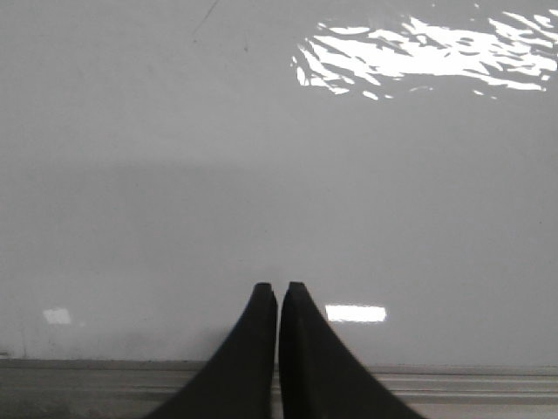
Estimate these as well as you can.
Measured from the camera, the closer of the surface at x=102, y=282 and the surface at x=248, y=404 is the surface at x=248, y=404.
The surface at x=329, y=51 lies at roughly 6.4 in from the camera.
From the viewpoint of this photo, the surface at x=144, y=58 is 6.5 in away.
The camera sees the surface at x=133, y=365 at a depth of 5.8 in.
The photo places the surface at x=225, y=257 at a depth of 6.1 in.
